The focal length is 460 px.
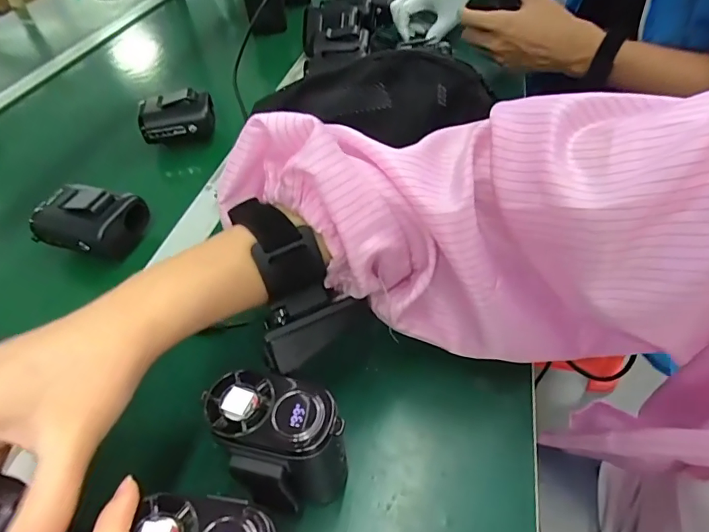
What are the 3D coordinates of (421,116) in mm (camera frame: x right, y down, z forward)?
(71, -159, 486)

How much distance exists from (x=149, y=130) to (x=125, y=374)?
40.8cm

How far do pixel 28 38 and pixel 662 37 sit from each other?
4.174 ft

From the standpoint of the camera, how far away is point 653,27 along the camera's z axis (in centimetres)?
51.1

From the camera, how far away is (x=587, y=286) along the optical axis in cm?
23.1

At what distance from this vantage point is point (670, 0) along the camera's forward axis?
1.587ft

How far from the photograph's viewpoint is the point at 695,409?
0.28 m

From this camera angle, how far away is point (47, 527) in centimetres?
17.5

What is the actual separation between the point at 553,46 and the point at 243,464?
562 millimetres

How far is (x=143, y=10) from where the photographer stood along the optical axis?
3.344 feet

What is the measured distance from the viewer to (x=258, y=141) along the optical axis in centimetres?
26.3

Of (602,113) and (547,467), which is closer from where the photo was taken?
(602,113)

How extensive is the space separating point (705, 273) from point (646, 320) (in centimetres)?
3.5

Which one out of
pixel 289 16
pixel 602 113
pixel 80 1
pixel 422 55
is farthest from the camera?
pixel 80 1

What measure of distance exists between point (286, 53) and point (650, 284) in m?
0.81

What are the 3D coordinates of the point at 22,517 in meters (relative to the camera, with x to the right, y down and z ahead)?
(-0.125, 0.094, 0.172)

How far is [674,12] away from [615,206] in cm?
42.7

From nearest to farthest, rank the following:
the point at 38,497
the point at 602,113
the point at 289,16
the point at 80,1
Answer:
the point at 38,497 < the point at 602,113 < the point at 289,16 < the point at 80,1

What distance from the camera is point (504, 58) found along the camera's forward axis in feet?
1.89

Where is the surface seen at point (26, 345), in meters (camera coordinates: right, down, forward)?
(-0.145, 0.035, 0.202)

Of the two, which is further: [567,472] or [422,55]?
[422,55]

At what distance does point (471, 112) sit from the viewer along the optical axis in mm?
486

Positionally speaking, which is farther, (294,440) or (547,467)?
(547,467)
